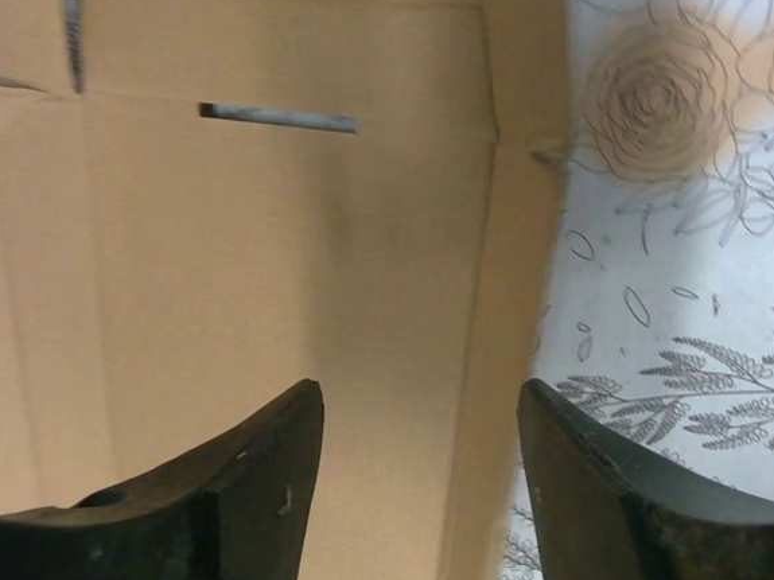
**Is the box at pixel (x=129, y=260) on the gripper's right or left side?**
left

**How far forward, along the gripper's axis, is the box from the tips of the jaws? In centimetres, please.**
about 6.5 cm

